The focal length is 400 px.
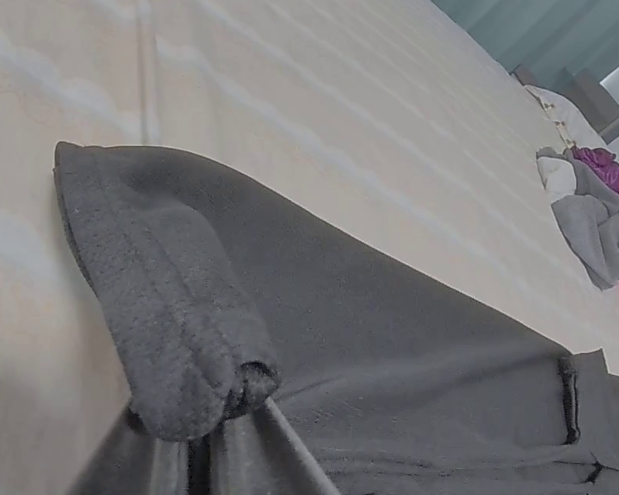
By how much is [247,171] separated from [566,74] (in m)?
2.077

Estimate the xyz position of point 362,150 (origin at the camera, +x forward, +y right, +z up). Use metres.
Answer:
(0.286, 0.039, 0.068)

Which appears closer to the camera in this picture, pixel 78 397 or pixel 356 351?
pixel 78 397

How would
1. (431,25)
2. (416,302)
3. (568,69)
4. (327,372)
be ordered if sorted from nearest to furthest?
(327,372), (416,302), (431,25), (568,69)

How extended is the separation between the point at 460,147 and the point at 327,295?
0.330 m

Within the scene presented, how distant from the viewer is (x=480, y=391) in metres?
0.231

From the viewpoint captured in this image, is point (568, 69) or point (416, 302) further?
point (568, 69)

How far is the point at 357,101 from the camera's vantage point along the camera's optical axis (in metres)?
0.322

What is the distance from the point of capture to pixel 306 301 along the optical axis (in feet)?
0.566

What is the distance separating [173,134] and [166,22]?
0.093 m

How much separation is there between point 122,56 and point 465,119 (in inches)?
18.64

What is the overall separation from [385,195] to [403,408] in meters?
0.142

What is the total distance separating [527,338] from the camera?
29.2 centimetres

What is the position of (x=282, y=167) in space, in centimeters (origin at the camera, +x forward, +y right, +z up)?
(21.5, -1.4, 4.3)

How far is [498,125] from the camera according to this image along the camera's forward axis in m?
0.662

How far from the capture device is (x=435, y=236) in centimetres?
29.7

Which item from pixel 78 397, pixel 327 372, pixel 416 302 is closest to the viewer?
pixel 78 397

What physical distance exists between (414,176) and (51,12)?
0.277m

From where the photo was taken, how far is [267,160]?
0.208 m

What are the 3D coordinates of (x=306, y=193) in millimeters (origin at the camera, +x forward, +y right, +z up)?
(219, -1, 29)

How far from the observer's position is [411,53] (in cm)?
52.9

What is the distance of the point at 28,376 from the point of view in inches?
3.70

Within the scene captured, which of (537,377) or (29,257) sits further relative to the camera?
(537,377)
